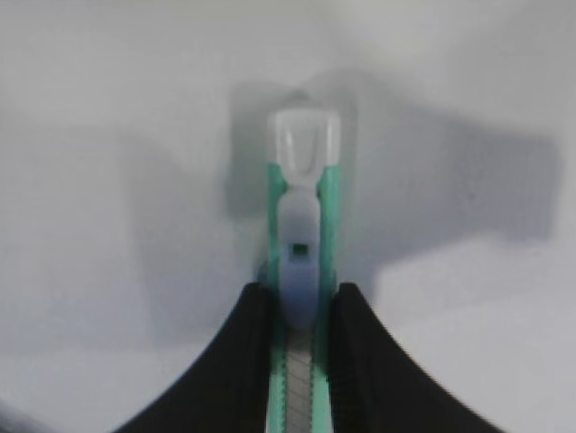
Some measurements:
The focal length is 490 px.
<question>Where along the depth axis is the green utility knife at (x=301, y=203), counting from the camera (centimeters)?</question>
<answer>About 10.0 cm</answer>
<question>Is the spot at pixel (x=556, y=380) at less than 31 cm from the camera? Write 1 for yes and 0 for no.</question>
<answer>1</answer>
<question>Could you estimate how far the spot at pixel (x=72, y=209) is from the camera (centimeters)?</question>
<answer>About 11.3 cm</answer>
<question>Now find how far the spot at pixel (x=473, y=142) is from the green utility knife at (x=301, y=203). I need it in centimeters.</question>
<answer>About 4.2 cm</answer>
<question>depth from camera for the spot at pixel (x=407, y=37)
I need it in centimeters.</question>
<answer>About 10.0 cm</answer>
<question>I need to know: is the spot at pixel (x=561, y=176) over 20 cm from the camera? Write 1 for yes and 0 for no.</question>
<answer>0</answer>
